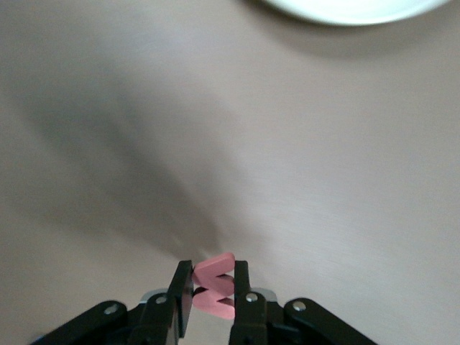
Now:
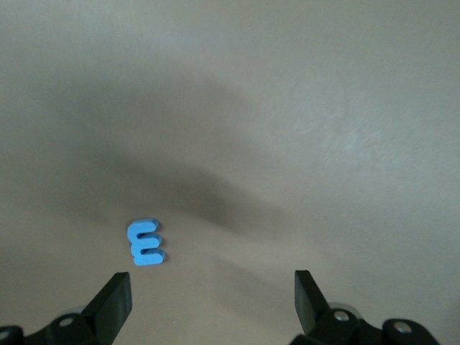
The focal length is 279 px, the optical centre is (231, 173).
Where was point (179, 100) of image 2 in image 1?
[142, 227]
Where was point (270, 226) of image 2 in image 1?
out of view
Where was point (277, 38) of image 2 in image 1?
[258, 208]
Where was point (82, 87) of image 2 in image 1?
[49, 175]
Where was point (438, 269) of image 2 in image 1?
out of view
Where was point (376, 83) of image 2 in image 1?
[334, 281]
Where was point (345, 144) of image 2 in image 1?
hidden
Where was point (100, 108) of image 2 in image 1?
[58, 203]
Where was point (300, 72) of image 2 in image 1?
[268, 245]
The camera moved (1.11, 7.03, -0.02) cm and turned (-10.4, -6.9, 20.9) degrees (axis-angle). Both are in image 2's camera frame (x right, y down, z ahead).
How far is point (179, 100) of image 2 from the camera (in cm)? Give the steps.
Match in image 1: (142, 227)
Lens distortion: small
With the camera's turn undone = (142, 227) rotated by (10.4, 6.9, -20.9) degrees = (194, 197)
Disparity in y = 197 − 100 = 97 px
Pixels from centre = 197 − 173 = 24 px
Depth = (focal length × move down − pixels from centre × move ahead) ÷ disparity = (279 × 7.03 − 24 × (-0.02)) ÷ 97 = (1961.37 − (-0.48)) ÷ 97 = 1961.85 ÷ 97 = 20.2 cm
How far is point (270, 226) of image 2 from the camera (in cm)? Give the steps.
Match in image 1: out of view, so can't triangulate
Depth ≈ 22.0 cm
